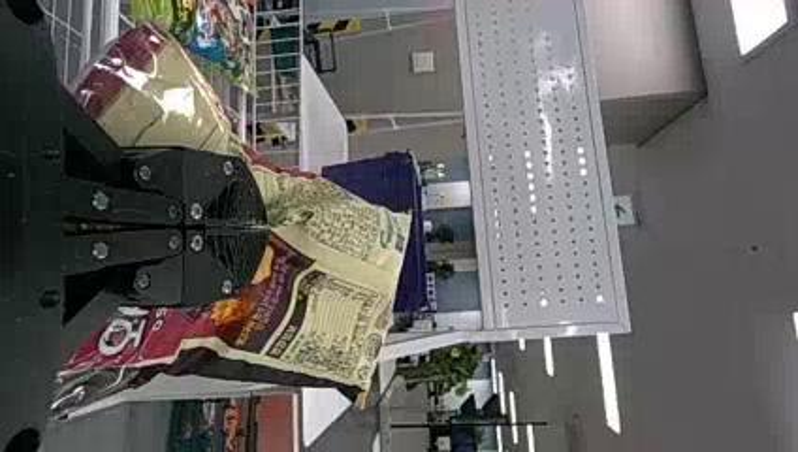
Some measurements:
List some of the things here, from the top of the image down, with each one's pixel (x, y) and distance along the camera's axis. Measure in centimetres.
1. white table: [324, 134]; 152.7 cm
2. blue plastic crate: [392, 181]; 138.4 cm
3. white perforated metal panel: [546, 230]; 57.5 cm
4. green potted plant: [450, 368]; 796.7 cm

